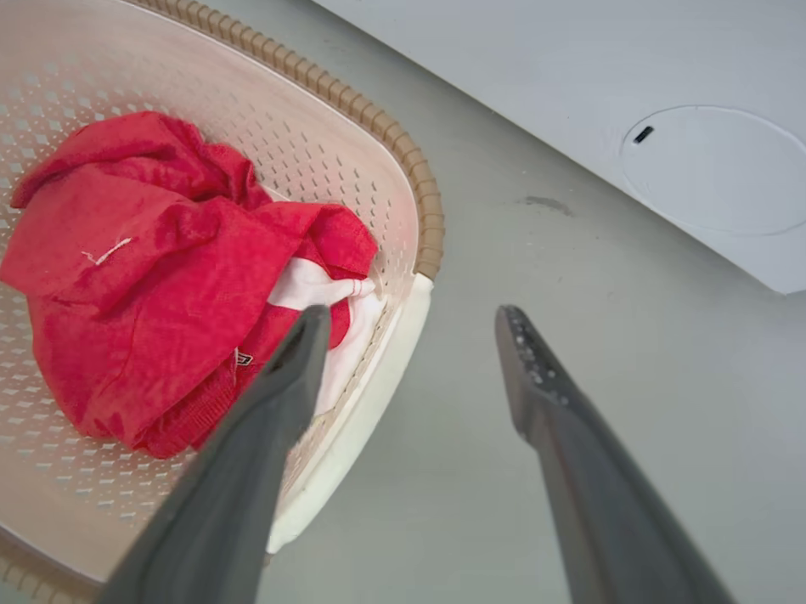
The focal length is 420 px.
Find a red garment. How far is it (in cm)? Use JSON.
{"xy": [155, 244], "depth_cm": 27.4}
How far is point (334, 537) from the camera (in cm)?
30.2
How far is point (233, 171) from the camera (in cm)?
32.4
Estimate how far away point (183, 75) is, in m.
0.275
